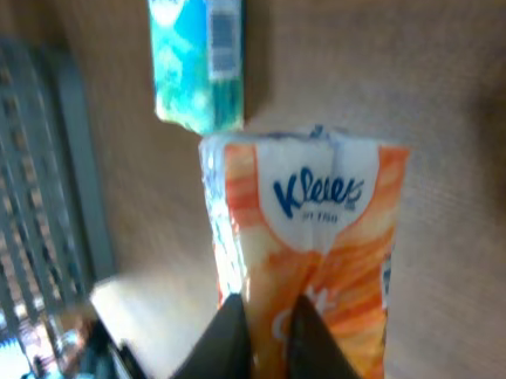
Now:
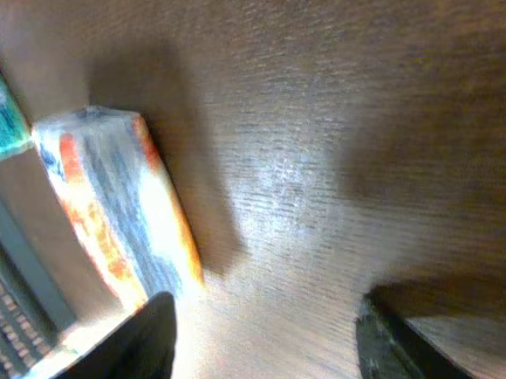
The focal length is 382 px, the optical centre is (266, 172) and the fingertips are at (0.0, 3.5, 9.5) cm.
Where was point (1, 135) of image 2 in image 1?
[221, 111]
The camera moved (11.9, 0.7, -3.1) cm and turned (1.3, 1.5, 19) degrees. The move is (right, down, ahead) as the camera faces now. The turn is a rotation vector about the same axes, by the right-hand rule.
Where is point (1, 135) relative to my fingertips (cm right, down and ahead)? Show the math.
Match in image 1: (221, 111)
Lens distortion: small
Corrected for the turn = (221, 111) rotated by (-1.3, -1.5, -19) degrees = (195, 139)
Disparity in x = 195 - 1 = 194 px
Pixels from centre = 195 - 266 = -71 px
Depth = (focal length × move right - pixels from centre × move ahead) / disparity = (382 × 11.9 - (-71) × (-3.1)) / 194 = (4545.8 - 220.1) / 194 = 4325.7 / 194 = 22.3 cm
Right of the camera = (x - centre x) × depth / focal length = (1 - 266) × 22.3 / 382 = -15.5 cm
Down from the camera = (y - centre y) × depth / focal length = (135 - 172) × 22.3 / 382 = -2.2 cm
From the fingertips = (right, down, depth) - fingertips = (-15.5, -2.2, 22.3) - (0.0, 3.5, 9.5) = (-15.5, -5.7, 12.8) cm
Between the fingers? no
